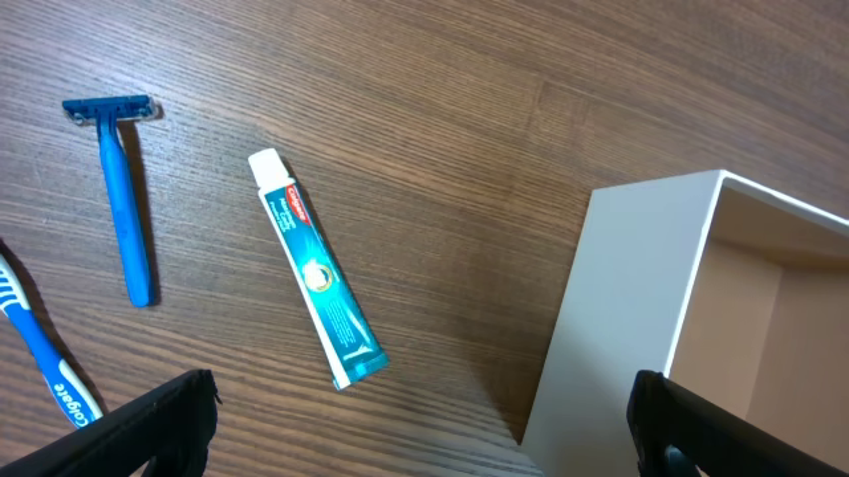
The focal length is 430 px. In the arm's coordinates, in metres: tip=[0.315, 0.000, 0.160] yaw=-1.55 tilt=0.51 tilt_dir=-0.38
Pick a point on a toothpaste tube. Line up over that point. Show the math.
Toothpaste tube: pixel (354, 353)
Where the gripper would land: (362, 298)
Offset right in the picture ≈ -0.005 m
Offset up in the picture ≈ -0.032 m
Picture right, in the arm's axes = (cos(yaw), sin(yaw)) = (cos(-1.55), sin(-1.55)) = (0.021, -1.000)
Picture up, in the arm's axes = (-sin(yaw), cos(yaw)) = (1.000, 0.021)
Move = offset right × picture right + offset up × picture up = -0.005 × (0.021, -1.000) + (-0.032) × (1.000, 0.021) = (-0.032, 0.004) m
New position = tip + move = (0.315, 0.000) + (-0.032, 0.004) = (0.283, 0.004) m
Distance to move = √((-0.032)² + 0.004²) = 0.032 m
Lined up before moving (within 0.02 m)? 0.032 ≥ 0.02, so no
